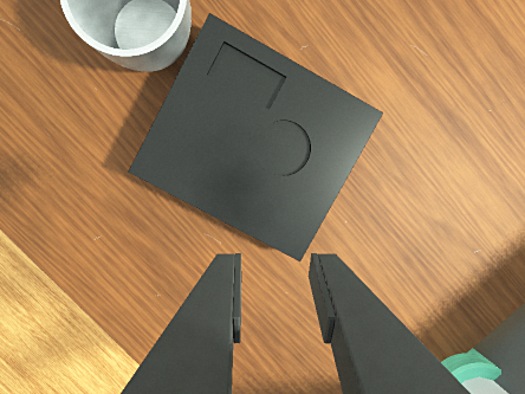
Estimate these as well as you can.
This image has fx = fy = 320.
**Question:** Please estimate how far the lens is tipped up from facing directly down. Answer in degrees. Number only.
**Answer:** 9

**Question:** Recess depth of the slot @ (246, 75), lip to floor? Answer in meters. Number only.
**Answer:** 0.004

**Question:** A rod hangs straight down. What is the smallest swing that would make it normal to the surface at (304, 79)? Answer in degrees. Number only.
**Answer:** 0

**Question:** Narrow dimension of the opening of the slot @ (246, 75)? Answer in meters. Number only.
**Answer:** 0.033

